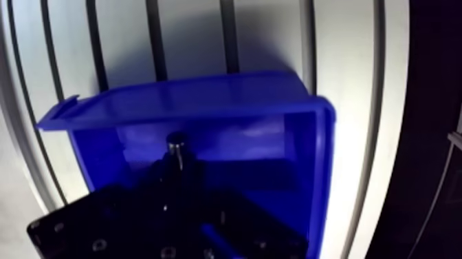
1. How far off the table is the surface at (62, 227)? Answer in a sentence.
The surface at (62, 227) is 108 millimetres above the table.
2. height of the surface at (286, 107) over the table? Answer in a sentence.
The surface at (286, 107) is 75 millimetres above the table.
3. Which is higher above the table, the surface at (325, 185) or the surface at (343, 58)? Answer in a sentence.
The one that's higher is the surface at (325, 185).
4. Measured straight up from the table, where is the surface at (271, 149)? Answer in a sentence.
Measured up from the table, the surface at (271, 149) is at 0 millimetres.
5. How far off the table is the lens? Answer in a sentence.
The lens's height over the table is 169 millimetres.
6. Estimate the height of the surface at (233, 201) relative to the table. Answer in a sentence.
Measured up from the table, the surface at (233, 201) is at 74 millimetres.
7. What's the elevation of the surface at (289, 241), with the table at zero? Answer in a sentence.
Measured up from the table, the surface at (289, 241) is at 99 millimetres.
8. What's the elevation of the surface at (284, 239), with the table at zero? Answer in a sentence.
The surface at (284, 239) is 98 millimetres above the table.
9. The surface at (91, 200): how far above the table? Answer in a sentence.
Relative to the table, the height of the surface at (91, 200) is 87 millimetres.
